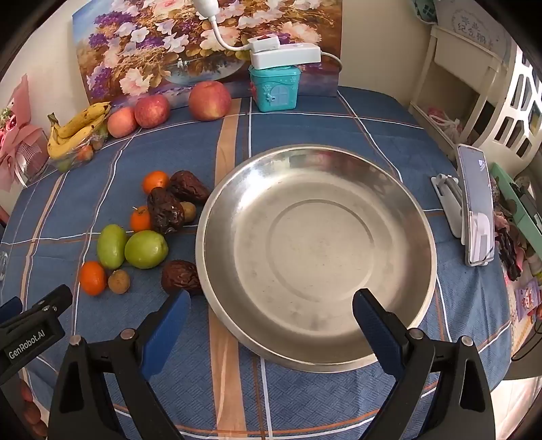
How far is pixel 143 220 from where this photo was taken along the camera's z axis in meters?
0.19

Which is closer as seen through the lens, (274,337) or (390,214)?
(274,337)

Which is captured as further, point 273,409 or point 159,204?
point 159,204

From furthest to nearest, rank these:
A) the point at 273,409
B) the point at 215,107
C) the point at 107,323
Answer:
the point at 215,107, the point at 107,323, the point at 273,409

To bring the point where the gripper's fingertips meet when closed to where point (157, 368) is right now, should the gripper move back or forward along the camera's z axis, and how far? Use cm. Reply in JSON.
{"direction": "back", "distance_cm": 6.8}

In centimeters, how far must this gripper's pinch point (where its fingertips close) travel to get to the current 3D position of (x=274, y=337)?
5.0

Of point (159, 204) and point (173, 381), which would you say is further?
point (159, 204)

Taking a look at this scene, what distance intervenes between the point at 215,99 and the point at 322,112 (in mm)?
192

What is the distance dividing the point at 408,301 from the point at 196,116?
0.40 metres

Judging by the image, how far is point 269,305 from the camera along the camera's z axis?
0.572 ft

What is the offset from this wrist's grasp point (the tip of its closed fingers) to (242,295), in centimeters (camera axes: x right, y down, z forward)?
(-2.6, 1.9, 4.5)

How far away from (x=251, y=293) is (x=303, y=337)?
0.197 feet

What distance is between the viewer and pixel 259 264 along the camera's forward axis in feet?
0.64

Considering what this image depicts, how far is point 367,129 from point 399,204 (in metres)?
0.18

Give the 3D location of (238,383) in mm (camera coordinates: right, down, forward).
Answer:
(-26, 127, 140)

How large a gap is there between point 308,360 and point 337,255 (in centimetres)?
10.6

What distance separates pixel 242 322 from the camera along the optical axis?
14.5cm

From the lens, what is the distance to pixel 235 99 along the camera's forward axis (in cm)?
36.4

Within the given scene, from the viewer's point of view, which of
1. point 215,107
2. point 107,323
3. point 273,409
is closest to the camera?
point 273,409

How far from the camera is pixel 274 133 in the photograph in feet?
0.92

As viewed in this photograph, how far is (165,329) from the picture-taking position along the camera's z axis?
74 mm

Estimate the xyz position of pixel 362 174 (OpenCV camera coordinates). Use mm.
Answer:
(110, -69, 225)

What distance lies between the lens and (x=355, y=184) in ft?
0.76

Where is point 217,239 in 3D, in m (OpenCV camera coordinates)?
(-0.049, 0.007, 0.187)

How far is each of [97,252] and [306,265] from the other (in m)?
0.23

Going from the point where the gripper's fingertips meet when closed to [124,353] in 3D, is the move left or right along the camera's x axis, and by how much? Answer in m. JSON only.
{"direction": "left", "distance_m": 0.053}

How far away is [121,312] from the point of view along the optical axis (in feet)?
0.55
